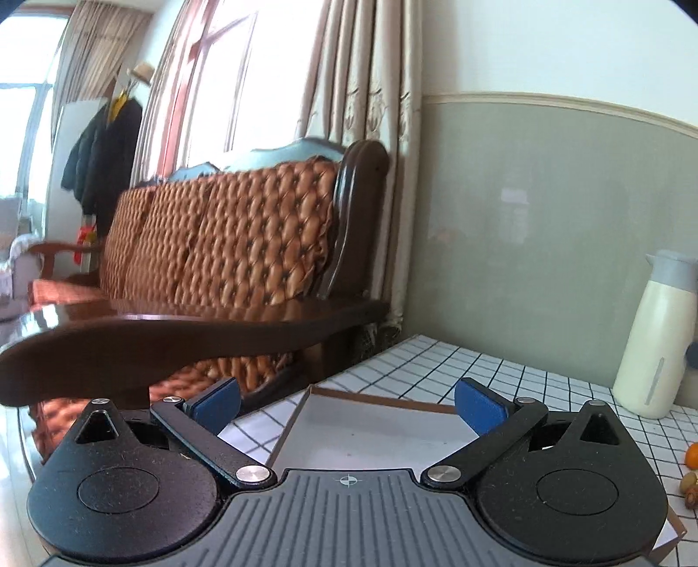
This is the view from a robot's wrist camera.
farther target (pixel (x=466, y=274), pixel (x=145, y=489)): Pixel (x=466, y=274)
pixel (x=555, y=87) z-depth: 48 cm
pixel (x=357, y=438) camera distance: 31 cm
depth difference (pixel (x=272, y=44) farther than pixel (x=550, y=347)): 49 cm
